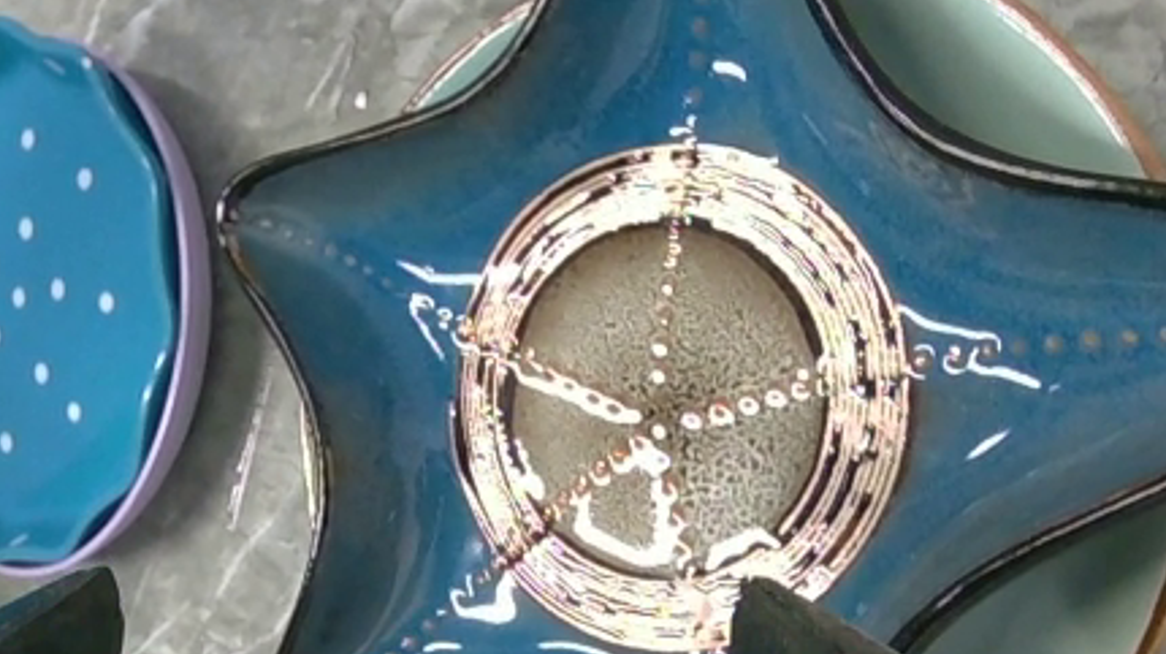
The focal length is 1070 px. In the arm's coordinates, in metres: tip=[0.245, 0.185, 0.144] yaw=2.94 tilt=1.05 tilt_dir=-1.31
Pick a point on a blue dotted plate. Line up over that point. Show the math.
Blue dotted plate: at (14, 242)
Going straight down, the gripper lands at: (700, 561)
Offset right in the image ≈ -0.283 m
Offset up in the image ≈ 0.107 m
Image right, in the arm's axes = (cos(yaw), sin(yaw)) = (cos(2.94), sin(2.94)) = (-0.980, 0.200)
Image up, in the arm's axes = (-sin(yaw), cos(yaw)) = (-0.200, -0.980)
Move = offset right × image right + offset up × image up = -0.283 × (-0.980, 0.200) + 0.107 × (-0.200, -0.980) = (0.256, -0.161) m
Goal = tip + move = (0.245, 0.185) + (0.256, -0.161) = (0.501, 0.024) m
Length of the move = √(0.256² + (-0.161)²) = 0.302 m
Lined up before moving (within 0.02 m)? 0.302 ≥ 0.02, so no
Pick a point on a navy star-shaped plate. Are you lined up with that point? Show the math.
Navy star-shaped plate: at (1045, 348)
Going straight down, the gripper lands at: (700, 561)
Offset right in the image ≈ 0.066 m
Offset up in the image ≈ 0.038 m
Image right, in the arm's axes = (cos(yaw), sin(yaw)) = (cos(2.94), sin(2.94)) = (-0.980, 0.200)
Image up, in the arm's axes = (-sin(yaw), cos(yaw)) = (-0.200, -0.980)
Move = offset right × image right + offset up × image up = 0.066 × (-0.980, 0.200) + 0.038 × (-0.200, -0.980) = (-0.072, -0.024) m
Goal = tip + move = (0.245, 0.185) + (-0.072, -0.024) = (0.173, 0.161) m
Length of the move = √((-0.072)² + (-0.024)²) = 0.076 m
Lined up (within 0.02 m)? 0.076 ≥ 0.02, so no
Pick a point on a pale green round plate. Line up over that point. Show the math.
Pale green round plate: at (1064, 641)
Going straight down, the gripper lands at: (700, 561)
Offset right in the image ≈ 0.066 m
Offset up in the image ≈ -0.010 m
Image right, in the arm's axes = (cos(yaw), sin(yaw)) = (cos(2.94), sin(2.94)) = (-0.980, 0.200)
Image up, in the arm's axes = (-sin(yaw), cos(yaw)) = (-0.200, -0.980)
Move = offset right × image right + offset up × image up = 0.066 × (-0.980, 0.200) + (-0.010) × (-0.200, -0.980) = (-0.063, 0.023) m
Goal = tip + move = (0.245, 0.185) + (-0.063, 0.023) = (0.182, 0.208) m
Length of the move = √((-0.063)² + 0.023²) = 0.067 m
Lined up before moving (within 0.02 m)? 0.067 ≥ 0.02, so no
